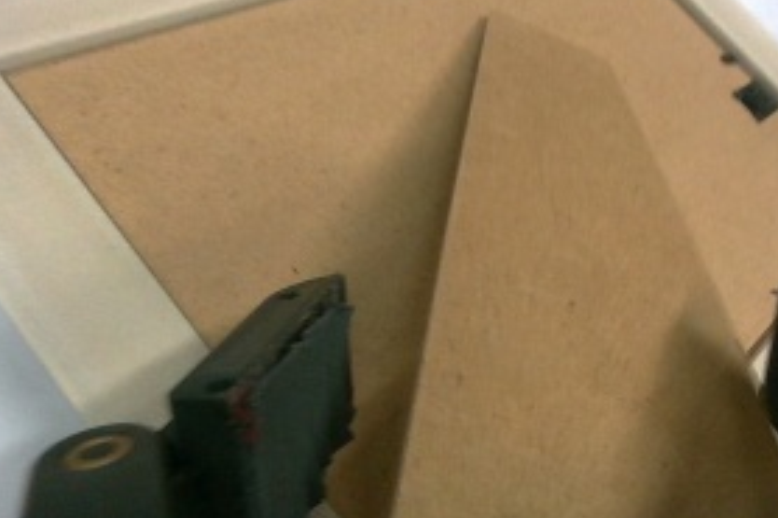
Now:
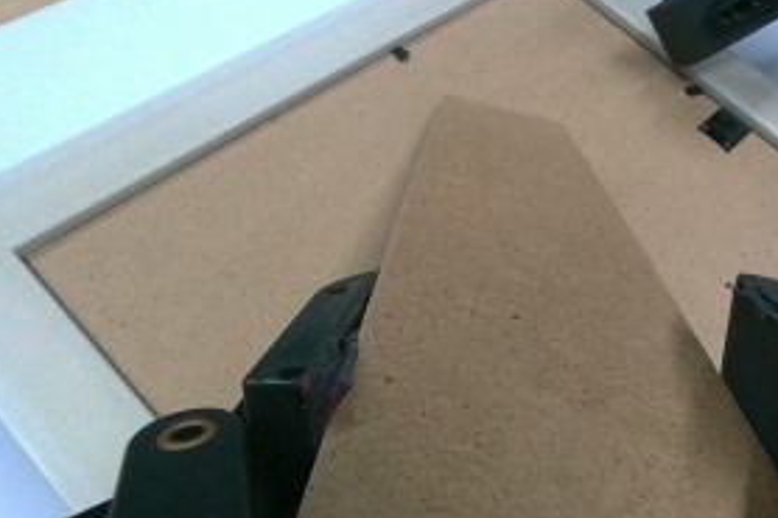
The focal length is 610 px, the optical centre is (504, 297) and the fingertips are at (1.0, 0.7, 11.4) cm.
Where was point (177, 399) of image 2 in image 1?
[179, 262]
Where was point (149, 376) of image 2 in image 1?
[147, 232]
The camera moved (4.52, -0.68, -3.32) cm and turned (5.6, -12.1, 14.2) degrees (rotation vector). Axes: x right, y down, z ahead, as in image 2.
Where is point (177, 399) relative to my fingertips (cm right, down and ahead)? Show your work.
In image 1: (179, 262)
Lens distortion: small
Corrected for the turn = (179, 262) rotated by (-5.6, 12.1, -14.2) degrees = (336, 381)
Parallax in x = 336 - 177 = 159 px
Pixels from centre = 336 - 504 = -168 px
Depth = (focal length * move right - pixels from centre * move ahead) / parallax = (610 * 4.52 - (-168) * (-3.32)) / 159 = (2757.2 - 557.76) / 159 = 2199.44 / 159 = 13.8 cm
Right of the camera = (x - centre x) * depth / focal length = (177 - 504) * 13.8 / 610 = -7.4 cm
Down from the camera = (y - centre y) * depth / focal length = (399 - 297) * 13.8 / 610 = 2.3 cm
From the fingertips = (right, down, depth) - fingertips = (-7.4, 2.3, 13.8) - (1.0, 0.7, 11.4) = (-8.4, 1.6, 2.4) cm
If I closed now, would that point be between the fingertips? no
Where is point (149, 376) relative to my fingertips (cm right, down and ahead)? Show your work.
In image 1: (147, 232)
Lens distortion: small
Corrected for the turn = (147, 232) rotated by (-5.6, 12.1, -14.2) degrees = (304, 361)
Parallax in x = 304 - 149 = 155 px
Pixels from centre = 304 - 504 = -200 px
Depth = (focal length * move right - pixels from centre * move ahead) / parallax = (610 * 4.52 - (-200) * (-3.32)) / 155 = (2757.2 - 664) / 155 = 2093.2 / 155 = 13.5 cm
Right of the camera = (x - centre x) * depth / focal length = (149 - 504) * 13.5 / 610 = -7.9 cm
Down from the camera = (y - centre y) * depth / focal length = (376 - 297) * 13.5 / 610 = 1.7 cm
From the fingertips = (right, down, depth) - fingertips = (-7.9, 1.7, 13.5) - (1.0, 0.7, 11.4) = (-8.9, 1.0, 2.1) cm
If I closed now, would that point be between the fingertips? no
